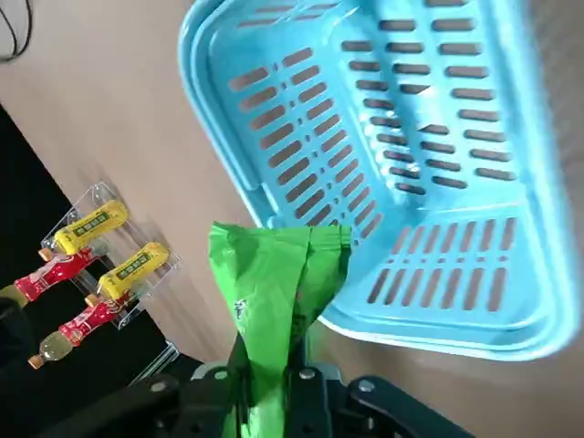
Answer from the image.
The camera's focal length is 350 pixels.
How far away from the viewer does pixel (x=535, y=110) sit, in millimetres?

The depth is 176 millimetres.

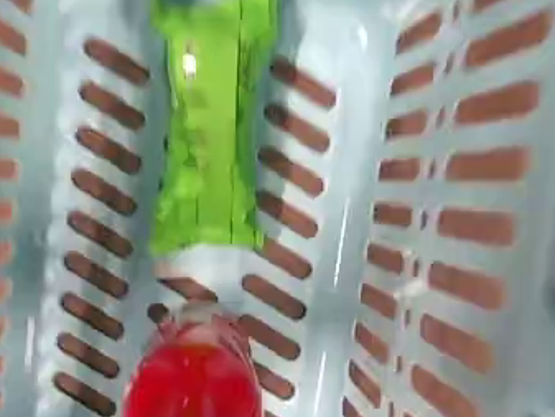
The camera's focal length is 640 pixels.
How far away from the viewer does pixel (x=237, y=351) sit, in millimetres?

The depth is 243 millimetres.

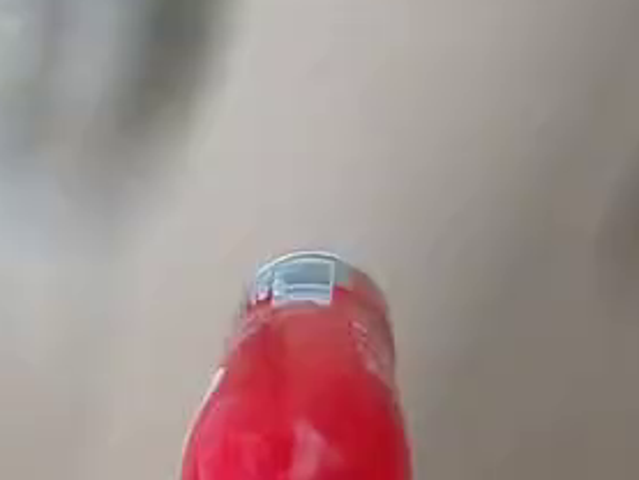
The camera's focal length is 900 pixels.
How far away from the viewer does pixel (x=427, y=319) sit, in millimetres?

The depth is 472 millimetres.

